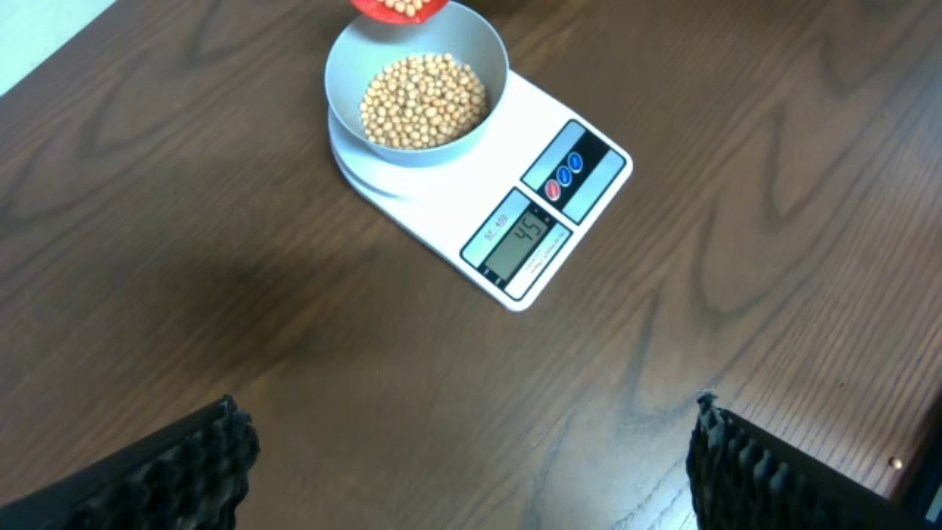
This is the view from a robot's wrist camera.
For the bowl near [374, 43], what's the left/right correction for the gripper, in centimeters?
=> Left: 7.0cm.
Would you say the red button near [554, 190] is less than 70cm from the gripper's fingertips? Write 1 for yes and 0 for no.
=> 1
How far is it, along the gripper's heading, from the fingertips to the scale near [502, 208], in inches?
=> 10.2in.
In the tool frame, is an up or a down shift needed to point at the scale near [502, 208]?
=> Down.
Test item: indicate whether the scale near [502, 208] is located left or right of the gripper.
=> Right.
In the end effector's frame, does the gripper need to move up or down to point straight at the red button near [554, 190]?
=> Down.
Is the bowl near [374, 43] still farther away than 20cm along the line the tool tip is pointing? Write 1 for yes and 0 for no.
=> 1
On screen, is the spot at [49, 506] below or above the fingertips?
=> Below.
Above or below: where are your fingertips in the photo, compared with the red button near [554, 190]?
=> Below.
